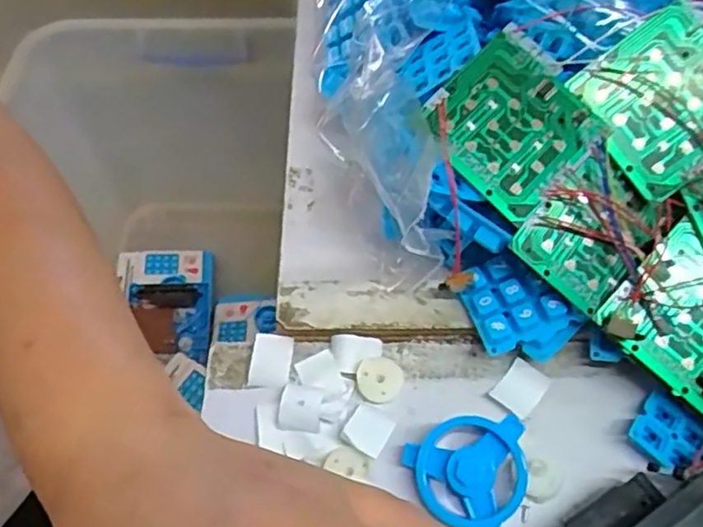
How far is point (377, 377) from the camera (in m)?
0.327
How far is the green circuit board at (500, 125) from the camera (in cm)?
31.5
